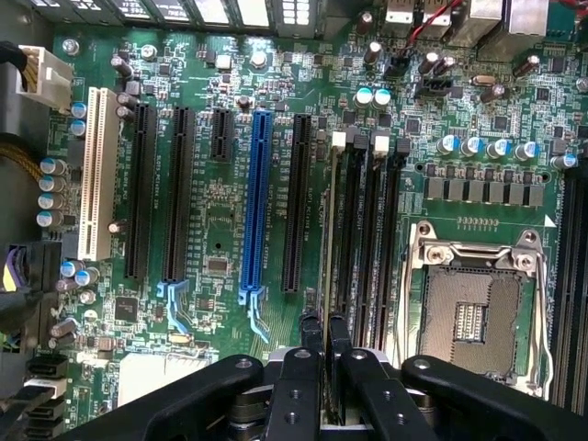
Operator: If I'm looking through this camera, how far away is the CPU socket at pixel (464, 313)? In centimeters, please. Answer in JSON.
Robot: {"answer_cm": 19}
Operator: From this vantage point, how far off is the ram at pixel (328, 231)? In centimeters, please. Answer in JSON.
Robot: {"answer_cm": 18}
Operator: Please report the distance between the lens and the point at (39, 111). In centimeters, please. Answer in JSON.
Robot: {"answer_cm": 19}
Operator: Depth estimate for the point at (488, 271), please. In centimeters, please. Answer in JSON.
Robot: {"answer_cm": 19}
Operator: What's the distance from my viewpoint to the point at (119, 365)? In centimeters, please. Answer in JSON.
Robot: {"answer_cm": 19}
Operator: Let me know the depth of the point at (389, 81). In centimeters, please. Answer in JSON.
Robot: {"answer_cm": 19}
